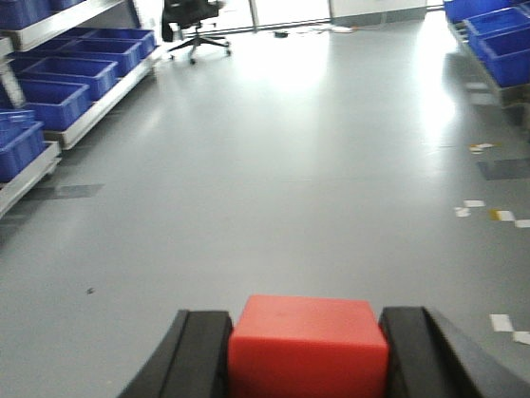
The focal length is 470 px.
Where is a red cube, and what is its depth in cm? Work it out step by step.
Pixel: (309, 356)
Opposite edges: (229, 375), (384, 377)
Size in pixels = √((384 - 229)² + (377 - 375)²) = 155 px
Real size ≈ 3.3 cm
Distance from the camera = focal length × real size / size in pixels = 470 × 3.3 / 155 = 10.0 cm
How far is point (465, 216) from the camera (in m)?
1.833
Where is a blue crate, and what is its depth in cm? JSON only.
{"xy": [96, 73], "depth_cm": 314.4}
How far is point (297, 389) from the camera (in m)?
0.101
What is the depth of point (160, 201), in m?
2.227
